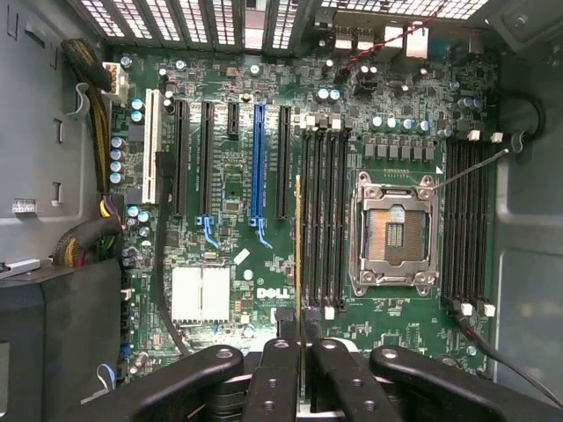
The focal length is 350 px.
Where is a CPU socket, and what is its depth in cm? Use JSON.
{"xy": [393, 219], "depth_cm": 28.8}
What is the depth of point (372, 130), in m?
0.29
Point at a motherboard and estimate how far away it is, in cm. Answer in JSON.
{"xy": [370, 134], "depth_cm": 28.8}
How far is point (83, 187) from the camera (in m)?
0.24
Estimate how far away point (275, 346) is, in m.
0.11
